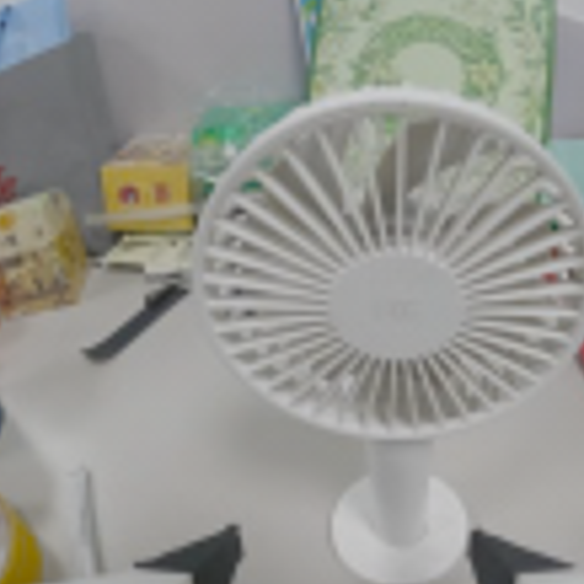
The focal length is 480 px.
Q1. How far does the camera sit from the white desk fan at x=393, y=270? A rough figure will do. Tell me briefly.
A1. Roughly 0.11 m from the viewpoint.

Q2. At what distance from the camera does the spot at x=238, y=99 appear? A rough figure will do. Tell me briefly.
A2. Around 0.49 m.

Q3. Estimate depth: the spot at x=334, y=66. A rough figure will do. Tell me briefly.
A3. Close to 0.37 m.

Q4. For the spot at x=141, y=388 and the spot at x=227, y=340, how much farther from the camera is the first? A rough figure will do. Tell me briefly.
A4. Roughly 0.19 m farther from the camera.

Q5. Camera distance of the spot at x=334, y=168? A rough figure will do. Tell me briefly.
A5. About 0.11 m from the camera.

